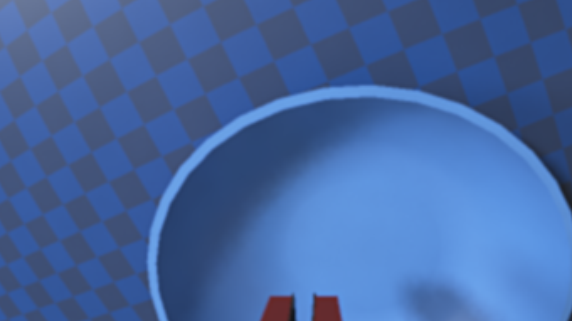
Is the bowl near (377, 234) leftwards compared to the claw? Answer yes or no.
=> No
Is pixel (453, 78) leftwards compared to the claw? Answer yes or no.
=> No
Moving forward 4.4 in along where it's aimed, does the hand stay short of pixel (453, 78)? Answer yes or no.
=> No
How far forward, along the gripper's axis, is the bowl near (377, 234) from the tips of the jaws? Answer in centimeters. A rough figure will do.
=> 6
